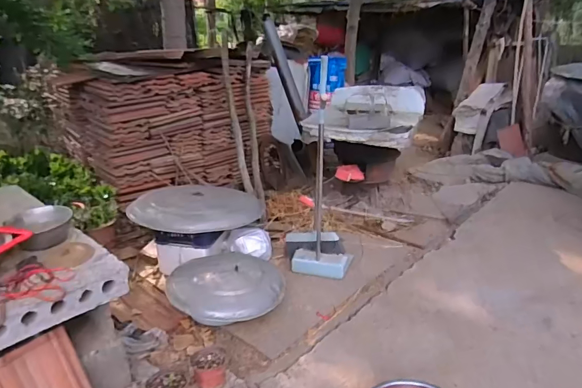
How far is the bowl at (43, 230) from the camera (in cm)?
119.6
